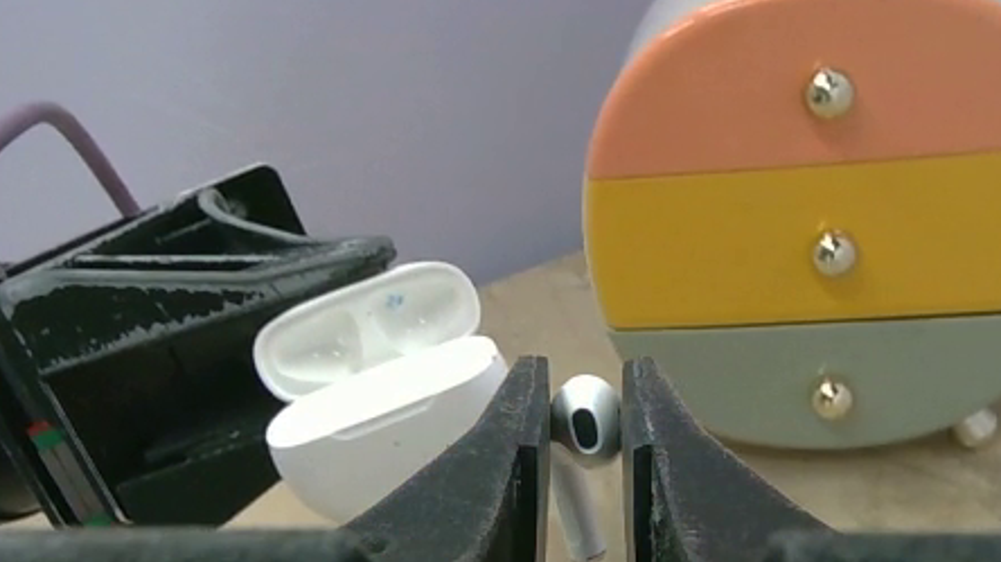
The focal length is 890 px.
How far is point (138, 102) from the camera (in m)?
0.585
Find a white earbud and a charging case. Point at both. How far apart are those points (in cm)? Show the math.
White earbud: pixel (587, 402), depth ≈ 14.5 cm
Charging case: pixel (382, 371), depth ≈ 17.9 cm
Offset in the image plane ≈ 4.2 cm
Depth offset = 17.9 − 14.5 = 3.4 cm
Distance = √(offset in the image plane² + depth offset²) = √(4.2² + 3.4²) = 5.4 cm
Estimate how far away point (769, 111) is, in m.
0.384
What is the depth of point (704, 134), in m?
0.393
